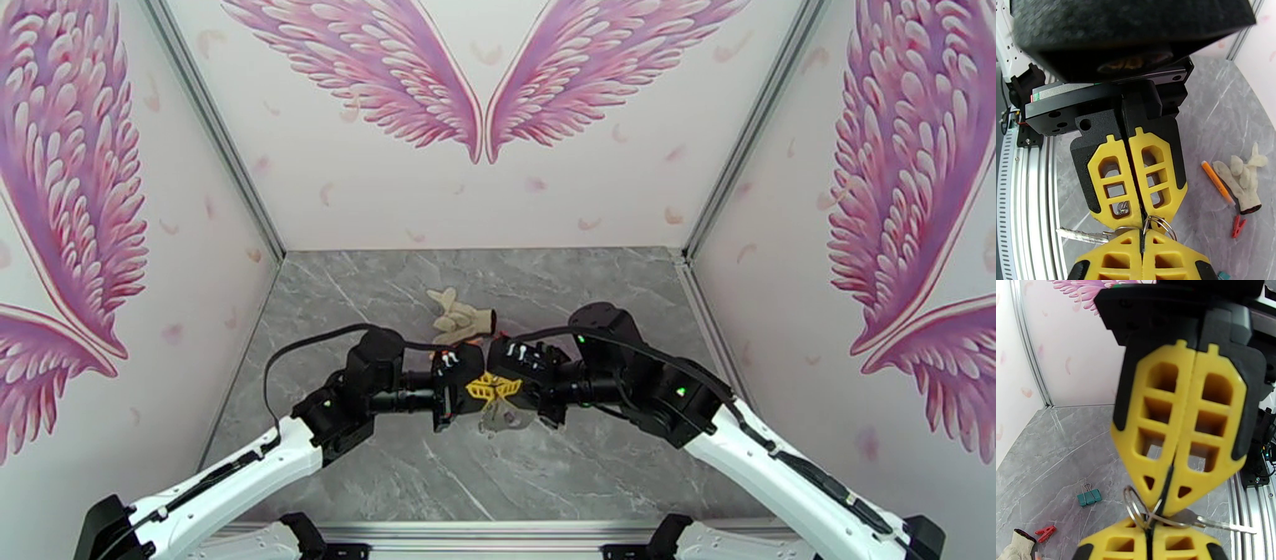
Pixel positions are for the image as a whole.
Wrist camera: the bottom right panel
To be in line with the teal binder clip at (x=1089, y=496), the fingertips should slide 5 inches left.
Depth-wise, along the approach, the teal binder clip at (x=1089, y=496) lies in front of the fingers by 8 inches.
